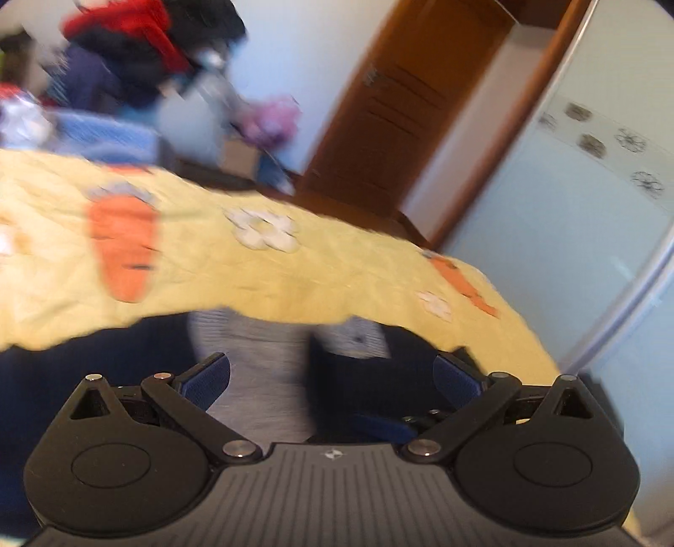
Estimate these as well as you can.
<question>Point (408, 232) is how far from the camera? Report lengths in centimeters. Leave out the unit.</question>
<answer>242.0</answer>
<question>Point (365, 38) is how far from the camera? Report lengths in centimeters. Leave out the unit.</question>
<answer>160.4</answer>
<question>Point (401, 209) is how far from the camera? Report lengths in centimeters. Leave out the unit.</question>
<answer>254.8</answer>
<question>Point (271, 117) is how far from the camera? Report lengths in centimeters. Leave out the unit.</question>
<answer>156.1</answer>
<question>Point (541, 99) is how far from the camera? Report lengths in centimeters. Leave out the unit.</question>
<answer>94.1</answer>
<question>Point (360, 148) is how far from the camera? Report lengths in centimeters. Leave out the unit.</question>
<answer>210.5</answer>
